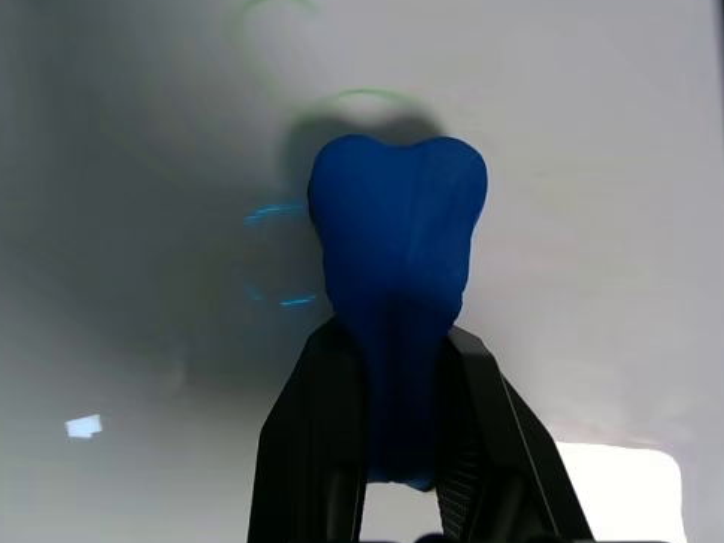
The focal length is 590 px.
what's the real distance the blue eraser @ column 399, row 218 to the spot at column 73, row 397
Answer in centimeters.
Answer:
9.8
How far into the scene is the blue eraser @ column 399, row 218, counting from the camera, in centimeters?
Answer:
12.3
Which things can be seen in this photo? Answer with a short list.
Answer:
black gripper jaws, blue two-lobed object, green and blue marks
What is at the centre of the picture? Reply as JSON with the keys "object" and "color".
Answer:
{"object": "smooth item with a two-lobed end, possibly an eraser", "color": "blue"}
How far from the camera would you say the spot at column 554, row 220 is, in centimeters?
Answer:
16.0
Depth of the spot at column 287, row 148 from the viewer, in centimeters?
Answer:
15.0
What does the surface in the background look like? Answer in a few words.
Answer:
smooth, pale grey, shiny, like a whiteboard
